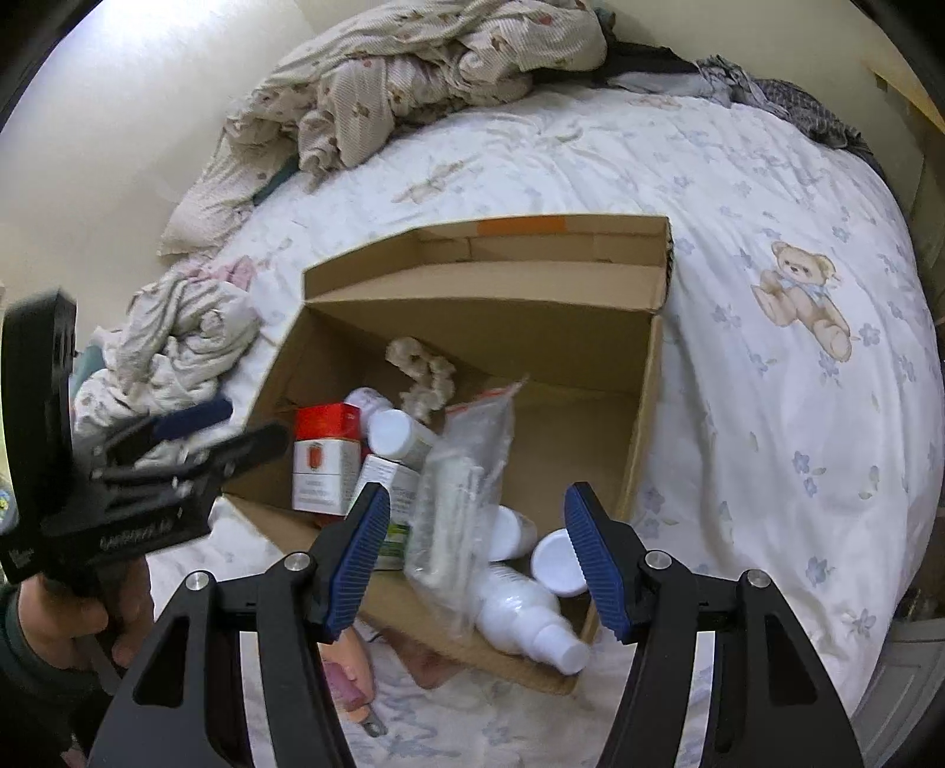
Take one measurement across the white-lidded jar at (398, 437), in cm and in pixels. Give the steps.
Real size ≈ 3.2 cm
Opposite edges: (387, 458), (410, 417)
Apparent size = √((410 - 387)² + (458 - 417)²) = 47 px
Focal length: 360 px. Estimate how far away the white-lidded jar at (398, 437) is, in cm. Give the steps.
Distance = focal length × real size / apparent size = 360 × 3.2 / 47 = 24.5 cm
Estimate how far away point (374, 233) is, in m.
0.51
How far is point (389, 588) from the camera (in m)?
0.19
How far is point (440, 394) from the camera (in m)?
0.29
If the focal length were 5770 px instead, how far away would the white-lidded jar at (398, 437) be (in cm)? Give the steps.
Distance = focal length × real size / apparent size = 5770 × 3.2 / 47 = 392.9 cm
